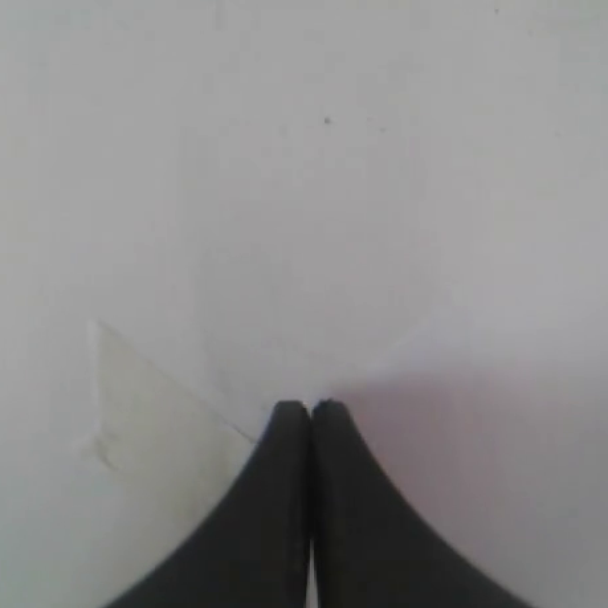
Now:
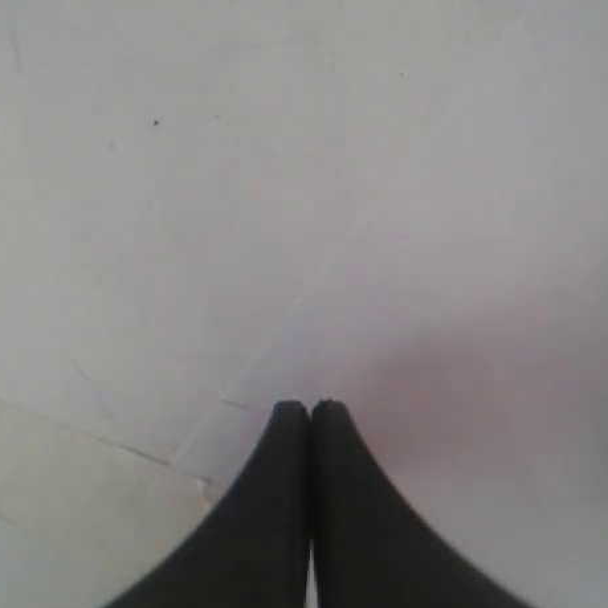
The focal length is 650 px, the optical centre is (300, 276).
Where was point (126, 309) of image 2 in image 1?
[258, 287]
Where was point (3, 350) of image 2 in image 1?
[139, 294]
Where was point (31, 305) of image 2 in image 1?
[174, 258]
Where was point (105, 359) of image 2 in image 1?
[228, 330]
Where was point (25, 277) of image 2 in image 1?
[176, 230]
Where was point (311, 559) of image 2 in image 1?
on the gripper
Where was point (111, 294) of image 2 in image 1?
[248, 269]
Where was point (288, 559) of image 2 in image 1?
on the gripper
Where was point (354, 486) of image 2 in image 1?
on the gripper
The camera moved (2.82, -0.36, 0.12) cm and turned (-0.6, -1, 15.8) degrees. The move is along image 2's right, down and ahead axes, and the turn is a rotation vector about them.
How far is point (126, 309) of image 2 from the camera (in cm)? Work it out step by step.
In image 1: (258, 287)
Lens distortion: small
With the camera's turn undone = (258, 287) rotated by (0.6, 1, -15.8) degrees = (273, 290)
Parallax in x = 273 − 126 = 147 px
Pixels from centre = 273 − 300 = -27 px
Depth = (focal length × move right − pixels from centre × move ahead) / parallax = (650 × 2.82 − (-27) × 0.12) / 147 = (1833 − (-3.24)) / 147 = 1836.24 / 147 = 12.5 cm
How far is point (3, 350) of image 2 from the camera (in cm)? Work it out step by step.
In image 1: (139, 294)
Lens distortion: small
With the camera's turn undone = (139, 294) rotated by (0.6, 1, -15.8) degrees = (161, 329)
Parallax in x = 161 − 3 = 158 px
Pixels from centre = 161 − 300 = -139 px
Depth = (focal length × move right − pixels from centre × move ahead) / parallax = (650 × 2.82 − (-139) × 0.12) / 158 = (1833 − (-16.68)) / 158 = 1849.68 / 158 = 11.7 cm
